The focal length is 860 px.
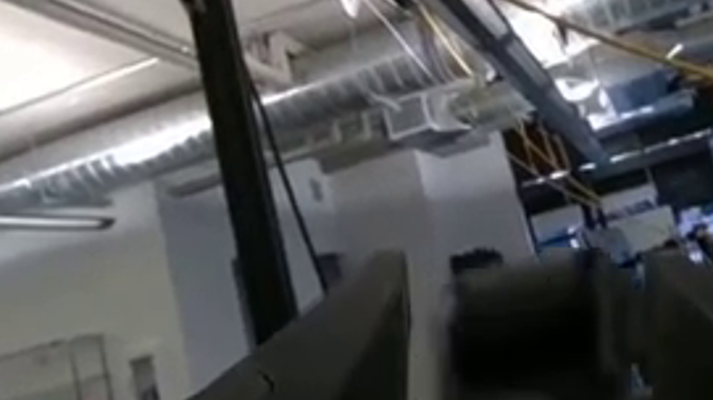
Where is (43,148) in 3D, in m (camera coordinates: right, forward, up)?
(-1.915, 5.516, 0.329)

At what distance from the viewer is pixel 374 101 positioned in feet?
18.23

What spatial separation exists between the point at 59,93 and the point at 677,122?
13.095ft

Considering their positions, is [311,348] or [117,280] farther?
[117,280]

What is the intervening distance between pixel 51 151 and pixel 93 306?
110.8 centimetres

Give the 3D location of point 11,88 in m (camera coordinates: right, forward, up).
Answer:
(-1.901, 4.959, 0.633)

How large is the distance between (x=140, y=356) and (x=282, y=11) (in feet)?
8.23

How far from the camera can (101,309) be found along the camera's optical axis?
5926 millimetres

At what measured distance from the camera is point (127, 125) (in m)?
5.38

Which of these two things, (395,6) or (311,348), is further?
(395,6)

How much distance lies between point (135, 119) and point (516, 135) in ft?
8.43

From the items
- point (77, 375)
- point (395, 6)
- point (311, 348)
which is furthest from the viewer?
point (77, 375)

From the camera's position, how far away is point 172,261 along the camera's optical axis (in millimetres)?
6005

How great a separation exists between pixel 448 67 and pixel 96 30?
7.235 feet

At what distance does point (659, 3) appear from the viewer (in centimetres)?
457.7

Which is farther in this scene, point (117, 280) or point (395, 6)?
point (117, 280)

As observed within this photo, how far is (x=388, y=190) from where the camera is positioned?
20.075 feet

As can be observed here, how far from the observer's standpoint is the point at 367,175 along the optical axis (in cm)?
616.3

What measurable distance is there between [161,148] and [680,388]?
5452 millimetres

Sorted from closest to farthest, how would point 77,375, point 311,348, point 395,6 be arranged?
point 311,348 < point 395,6 < point 77,375

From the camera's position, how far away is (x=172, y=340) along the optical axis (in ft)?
19.23

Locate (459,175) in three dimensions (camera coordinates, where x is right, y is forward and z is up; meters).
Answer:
(0.743, 6.048, 0.182)

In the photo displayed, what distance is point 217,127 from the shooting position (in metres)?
0.79
